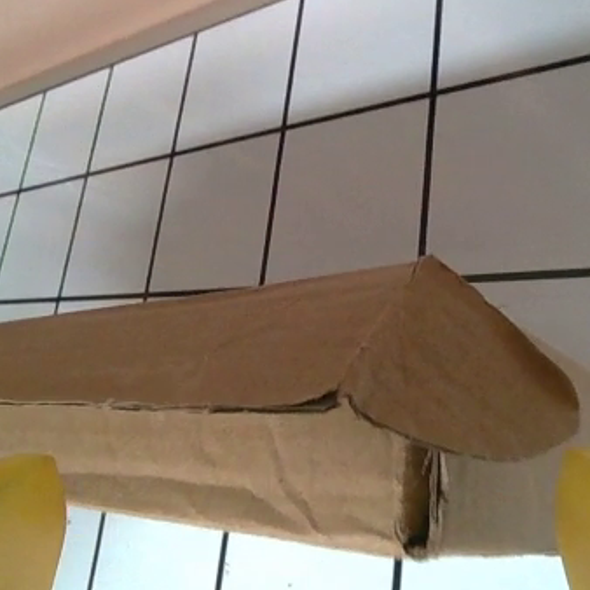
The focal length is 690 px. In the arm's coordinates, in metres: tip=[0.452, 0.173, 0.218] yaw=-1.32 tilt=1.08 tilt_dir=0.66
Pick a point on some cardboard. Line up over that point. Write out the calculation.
Cardboard: pixel (369, 411)
Spot straight below the gripper: (468, 514)
Gap right in the image ≈ 0.001 m
Gap up in the image ≈ 0.012 m
Image right, in the arm's axes = (cos(yaw), sin(yaw)) = (cos(-1.32), sin(-1.32)) = (0.248, -0.969)
Image up, in the arm's axes = (-sin(yaw), cos(yaw)) = (0.969, 0.248)
Move = gap right * image right + gap up * image up = 0.001 * (0.248, -0.969) + 0.012 * (0.969, 0.248) = (0.012, 0.002) m
Goal = tip + move = (0.452, 0.173) + (0.012, 0.002) = (0.464, 0.175) m
Distance to move = sqrt(0.012^2 + 0.002^2) = 0.012 m
Lined up before moving (within 0.02 m)? 0.012 < 0.02, so yes
